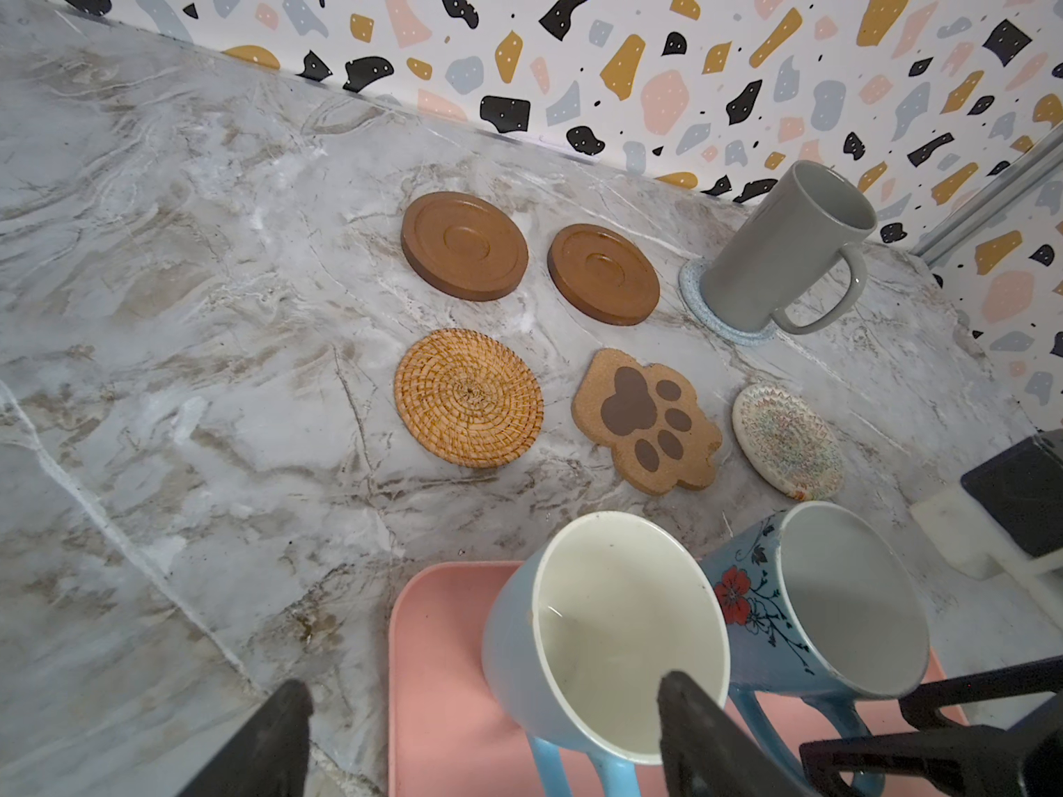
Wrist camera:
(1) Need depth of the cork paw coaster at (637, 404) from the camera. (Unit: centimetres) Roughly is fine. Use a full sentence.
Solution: The cork paw coaster at (637, 404) sits 36 centimetres from the camera.
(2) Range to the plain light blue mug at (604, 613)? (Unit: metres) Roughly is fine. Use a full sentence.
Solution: Seen from the camera, the plain light blue mug at (604, 613) lies at a depth of 0.24 metres.
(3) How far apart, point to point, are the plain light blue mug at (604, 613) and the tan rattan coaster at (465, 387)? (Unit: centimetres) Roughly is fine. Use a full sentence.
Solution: Going straight from the plain light blue mug at (604, 613) to the tan rattan coaster at (465, 387) covers 16 centimetres.
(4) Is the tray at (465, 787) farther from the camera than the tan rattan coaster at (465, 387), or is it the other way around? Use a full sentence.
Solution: In terms of distance to the camera, between the tray at (465, 787) and the tan rattan coaster at (465, 387) the larger belongs to the tan rattan coaster.
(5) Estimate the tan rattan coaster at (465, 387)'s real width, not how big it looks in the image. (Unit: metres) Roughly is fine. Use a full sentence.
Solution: The tan rattan coaster at (465, 387) has a width of 0.10 metres.
